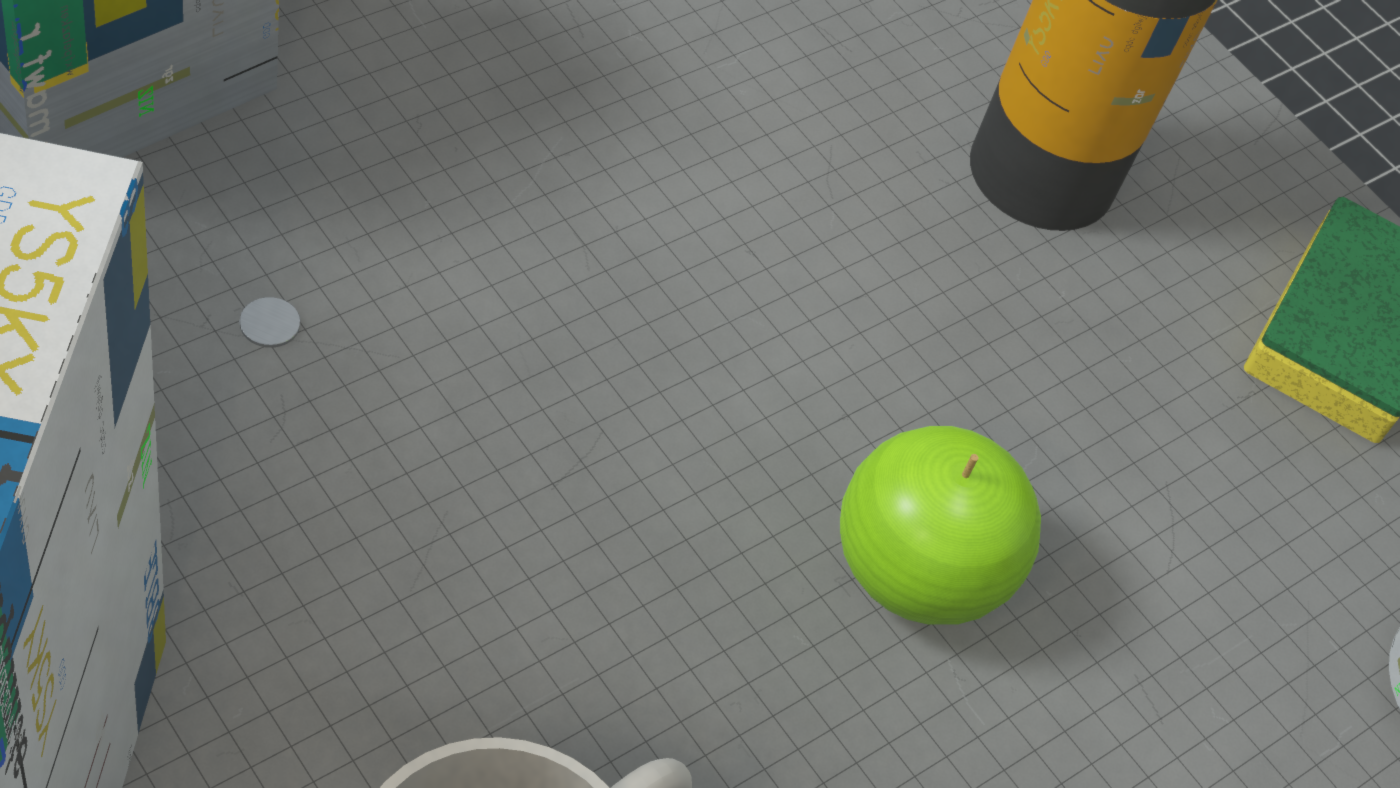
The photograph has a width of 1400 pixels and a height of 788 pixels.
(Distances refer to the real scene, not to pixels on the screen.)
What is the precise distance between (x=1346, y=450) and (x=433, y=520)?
13.37 inches

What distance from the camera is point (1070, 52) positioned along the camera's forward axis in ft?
2.469

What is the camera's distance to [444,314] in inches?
29.30

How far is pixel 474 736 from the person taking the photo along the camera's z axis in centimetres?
65.2

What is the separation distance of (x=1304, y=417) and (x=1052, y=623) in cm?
14.7

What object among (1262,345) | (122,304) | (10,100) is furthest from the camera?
(1262,345)

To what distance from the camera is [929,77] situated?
0.858m

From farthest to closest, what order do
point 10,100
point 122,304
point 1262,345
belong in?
point 1262,345 → point 10,100 → point 122,304

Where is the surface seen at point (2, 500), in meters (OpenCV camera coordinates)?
(-0.138, 0.021, 0.417)

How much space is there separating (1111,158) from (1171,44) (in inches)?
2.36

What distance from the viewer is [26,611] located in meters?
0.445

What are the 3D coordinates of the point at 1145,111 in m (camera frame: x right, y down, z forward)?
(0.163, -0.103, 0.772)

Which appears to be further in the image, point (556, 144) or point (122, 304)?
point (556, 144)

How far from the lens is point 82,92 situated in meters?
0.718

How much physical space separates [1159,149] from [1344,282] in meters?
0.100

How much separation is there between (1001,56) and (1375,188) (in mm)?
1351

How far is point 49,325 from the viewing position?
0.442 m

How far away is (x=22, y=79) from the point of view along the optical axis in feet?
2.277

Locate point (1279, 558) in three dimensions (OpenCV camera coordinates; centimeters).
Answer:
(20.5, 5.8, 74.8)

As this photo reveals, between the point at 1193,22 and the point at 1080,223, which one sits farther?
the point at 1080,223

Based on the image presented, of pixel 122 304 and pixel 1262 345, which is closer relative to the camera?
pixel 122 304

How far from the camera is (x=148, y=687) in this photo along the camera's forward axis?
2.079 ft

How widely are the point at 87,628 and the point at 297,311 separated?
0.757 feet
